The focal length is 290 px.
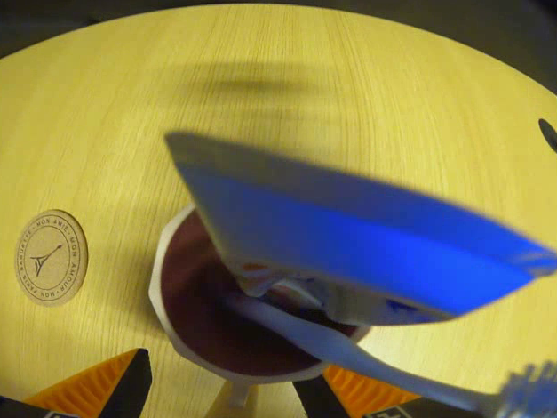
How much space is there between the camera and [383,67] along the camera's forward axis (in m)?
0.247

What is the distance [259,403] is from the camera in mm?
160

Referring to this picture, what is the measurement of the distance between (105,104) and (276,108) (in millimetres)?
169

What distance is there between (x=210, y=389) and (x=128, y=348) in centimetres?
7.2

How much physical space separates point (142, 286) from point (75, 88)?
0.266 meters

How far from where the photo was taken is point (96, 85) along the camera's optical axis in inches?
9.35

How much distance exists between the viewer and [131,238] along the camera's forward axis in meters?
0.192

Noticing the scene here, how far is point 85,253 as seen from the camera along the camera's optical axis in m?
0.186

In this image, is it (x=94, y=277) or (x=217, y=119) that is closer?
(x=94, y=277)

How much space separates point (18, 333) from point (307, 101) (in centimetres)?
36.4

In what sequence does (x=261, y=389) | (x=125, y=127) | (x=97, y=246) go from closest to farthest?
(x=261, y=389)
(x=97, y=246)
(x=125, y=127)

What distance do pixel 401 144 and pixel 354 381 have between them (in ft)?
0.652

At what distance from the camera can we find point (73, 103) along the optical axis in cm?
23.1

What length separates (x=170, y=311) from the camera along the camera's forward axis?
0.290ft

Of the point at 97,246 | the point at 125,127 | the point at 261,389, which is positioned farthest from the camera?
the point at 125,127

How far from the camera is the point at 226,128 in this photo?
22.0 cm

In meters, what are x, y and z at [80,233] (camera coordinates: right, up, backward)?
(-0.160, -0.021, -0.191)

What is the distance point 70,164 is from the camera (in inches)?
8.23

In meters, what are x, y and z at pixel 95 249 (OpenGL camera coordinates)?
(-0.142, -0.035, -0.188)

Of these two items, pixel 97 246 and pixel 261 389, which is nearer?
pixel 261 389

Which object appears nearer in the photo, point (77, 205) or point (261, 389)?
point (261, 389)

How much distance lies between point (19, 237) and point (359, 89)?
357 mm

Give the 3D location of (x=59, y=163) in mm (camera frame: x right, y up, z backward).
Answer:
(-204, 55, -209)
